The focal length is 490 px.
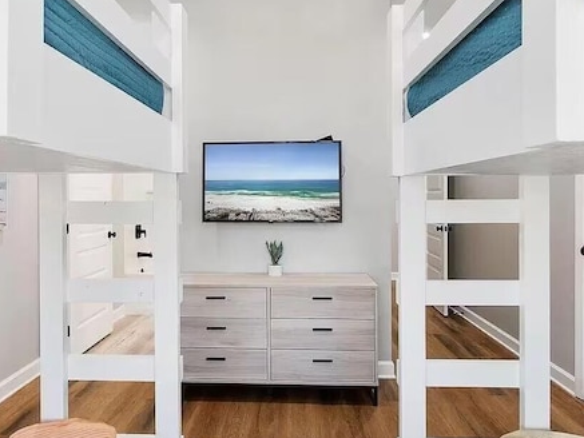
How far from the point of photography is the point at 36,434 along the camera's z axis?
139 centimetres

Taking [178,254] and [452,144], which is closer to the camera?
[452,144]

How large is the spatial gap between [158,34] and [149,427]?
2.05m

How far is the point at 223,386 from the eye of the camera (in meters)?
3.17

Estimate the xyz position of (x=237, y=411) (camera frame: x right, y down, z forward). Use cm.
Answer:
(-32, 110, 283)

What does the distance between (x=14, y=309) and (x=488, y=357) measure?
3.35 metres

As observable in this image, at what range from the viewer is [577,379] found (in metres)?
3.01

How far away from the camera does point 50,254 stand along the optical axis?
1.69m

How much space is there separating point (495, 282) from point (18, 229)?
2806 millimetres

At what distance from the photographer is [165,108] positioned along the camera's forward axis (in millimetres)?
1574

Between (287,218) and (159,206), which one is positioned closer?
(159,206)

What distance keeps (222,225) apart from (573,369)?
7.80 ft

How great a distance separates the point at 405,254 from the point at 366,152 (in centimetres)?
185

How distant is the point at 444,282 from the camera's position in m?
1.67

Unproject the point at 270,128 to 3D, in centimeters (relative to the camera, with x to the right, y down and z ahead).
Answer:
(-15, -63, 345)

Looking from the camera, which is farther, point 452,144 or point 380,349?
point 380,349

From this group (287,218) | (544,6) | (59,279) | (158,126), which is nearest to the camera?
(544,6)

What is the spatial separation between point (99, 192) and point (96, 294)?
8.34 ft

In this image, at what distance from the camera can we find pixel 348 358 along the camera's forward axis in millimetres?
2954

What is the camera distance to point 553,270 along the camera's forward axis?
10.7 feet

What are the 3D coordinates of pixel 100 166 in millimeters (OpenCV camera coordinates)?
(-501, -138, 1270)

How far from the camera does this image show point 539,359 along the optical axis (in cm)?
155

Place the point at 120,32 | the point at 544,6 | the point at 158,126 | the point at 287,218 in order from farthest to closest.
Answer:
the point at 287,218
the point at 158,126
the point at 120,32
the point at 544,6
